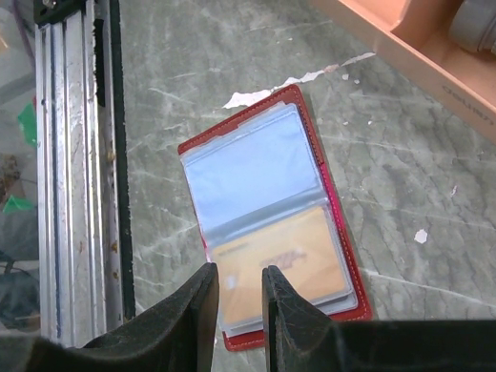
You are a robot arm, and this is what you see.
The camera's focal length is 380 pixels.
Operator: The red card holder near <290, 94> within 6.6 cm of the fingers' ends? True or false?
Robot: False.
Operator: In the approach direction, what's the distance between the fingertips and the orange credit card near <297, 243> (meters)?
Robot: Roughly 0.060 m.
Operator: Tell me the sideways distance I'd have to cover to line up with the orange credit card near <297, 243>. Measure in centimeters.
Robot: 3.0 cm right.
